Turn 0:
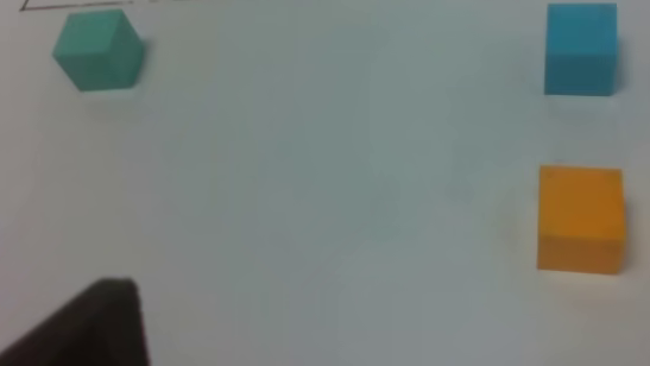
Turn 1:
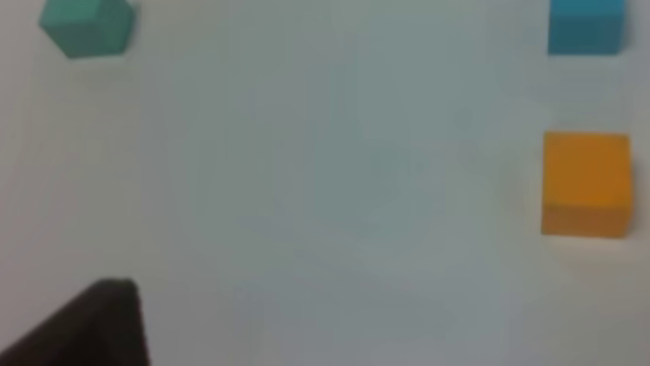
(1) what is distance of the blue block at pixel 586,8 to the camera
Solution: About 0.400 m
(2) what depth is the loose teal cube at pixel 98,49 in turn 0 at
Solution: About 0.475 m
